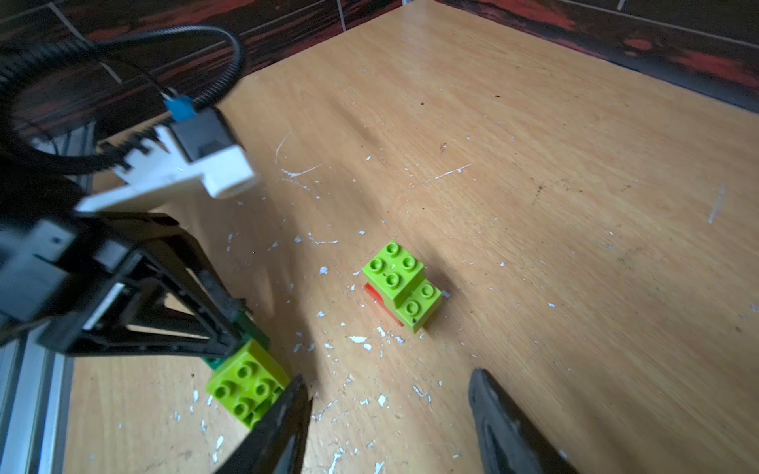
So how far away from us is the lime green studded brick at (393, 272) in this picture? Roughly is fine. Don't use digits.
one hundred eighty-two millimetres
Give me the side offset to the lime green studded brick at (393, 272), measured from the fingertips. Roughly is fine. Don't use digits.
five millimetres right
